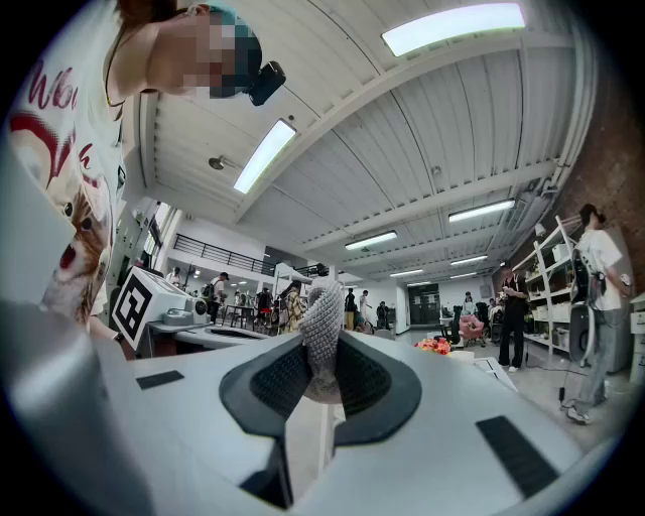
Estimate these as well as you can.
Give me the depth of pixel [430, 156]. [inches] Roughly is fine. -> 61
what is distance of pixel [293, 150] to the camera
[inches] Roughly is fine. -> 59
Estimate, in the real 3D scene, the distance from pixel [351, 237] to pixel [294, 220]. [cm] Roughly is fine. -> 144
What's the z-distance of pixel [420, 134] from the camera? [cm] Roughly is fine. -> 131
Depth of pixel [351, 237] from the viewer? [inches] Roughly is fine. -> 147
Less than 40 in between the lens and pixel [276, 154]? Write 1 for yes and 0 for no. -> 0
